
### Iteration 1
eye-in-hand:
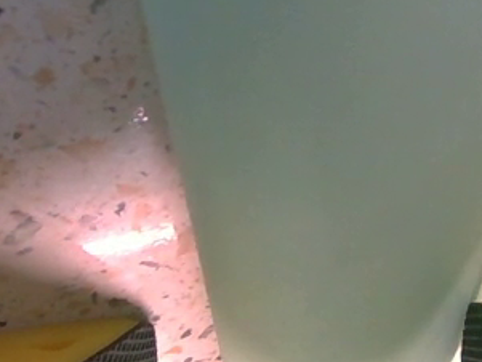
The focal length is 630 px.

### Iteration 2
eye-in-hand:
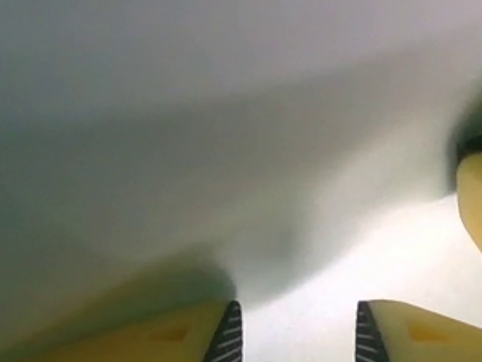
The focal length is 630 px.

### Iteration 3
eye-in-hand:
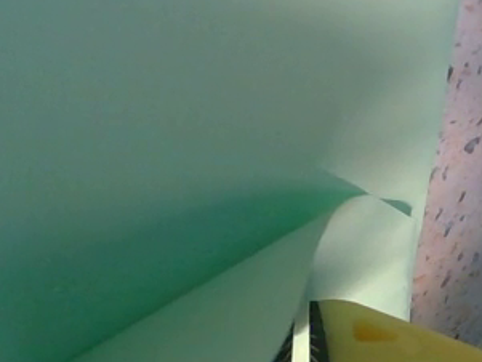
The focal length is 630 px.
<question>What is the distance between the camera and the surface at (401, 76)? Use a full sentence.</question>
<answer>From where the picture was taken, the surface at (401, 76) is about 8 cm away.</answer>
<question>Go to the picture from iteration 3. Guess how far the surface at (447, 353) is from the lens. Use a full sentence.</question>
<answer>The estimated depth of the surface at (447, 353) from the camera is 7 cm.</answer>
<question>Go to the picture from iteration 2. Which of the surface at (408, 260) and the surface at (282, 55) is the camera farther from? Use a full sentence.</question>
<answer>Of the two, the surface at (408, 260) and the surface at (282, 55), the farther is the surface at (408, 260).</answer>
